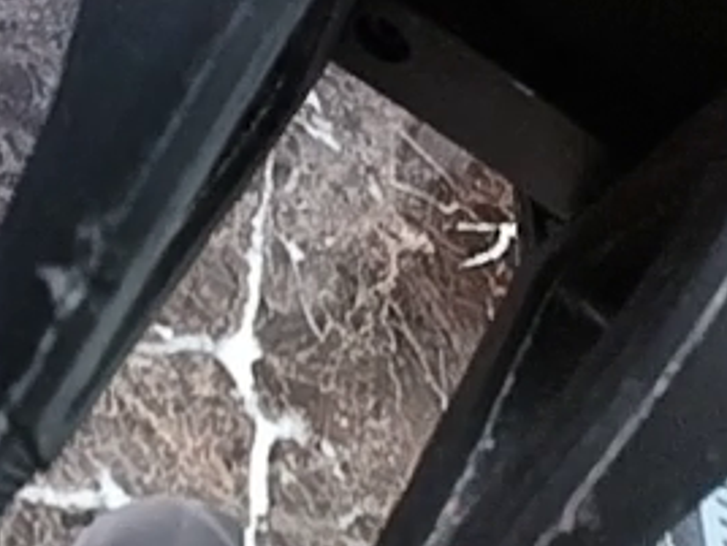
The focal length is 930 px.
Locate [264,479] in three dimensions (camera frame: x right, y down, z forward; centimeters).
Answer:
(-2.6, 5.5, 24.5)

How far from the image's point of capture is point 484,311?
357 mm

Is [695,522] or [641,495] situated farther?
[695,522]

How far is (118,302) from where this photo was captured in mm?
58

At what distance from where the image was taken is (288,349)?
284 millimetres

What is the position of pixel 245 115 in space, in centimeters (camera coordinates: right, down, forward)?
(-0.8, -1.1, 6.5)

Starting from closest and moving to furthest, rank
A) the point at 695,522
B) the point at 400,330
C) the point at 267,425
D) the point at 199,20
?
1. the point at 199,20
2. the point at 267,425
3. the point at 400,330
4. the point at 695,522

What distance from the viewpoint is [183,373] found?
0.253m

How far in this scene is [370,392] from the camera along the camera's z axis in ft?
0.955

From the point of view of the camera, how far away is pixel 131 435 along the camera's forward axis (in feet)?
0.756

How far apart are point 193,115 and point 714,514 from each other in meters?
0.351

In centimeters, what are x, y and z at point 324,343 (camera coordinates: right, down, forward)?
(-1.2, 2.2, 29.5)

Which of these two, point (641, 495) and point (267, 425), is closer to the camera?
point (641, 495)

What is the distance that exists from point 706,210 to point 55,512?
17.8cm

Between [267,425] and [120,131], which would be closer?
[120,131]

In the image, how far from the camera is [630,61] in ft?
0.325

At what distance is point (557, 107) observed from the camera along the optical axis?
0.107 metres

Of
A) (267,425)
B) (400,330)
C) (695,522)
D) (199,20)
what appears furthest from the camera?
(695,522)

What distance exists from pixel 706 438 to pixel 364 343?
24.7cm

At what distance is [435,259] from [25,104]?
164mm

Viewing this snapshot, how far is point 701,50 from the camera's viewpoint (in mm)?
93

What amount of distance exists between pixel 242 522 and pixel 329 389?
61mm

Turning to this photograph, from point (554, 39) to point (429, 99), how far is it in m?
0.020
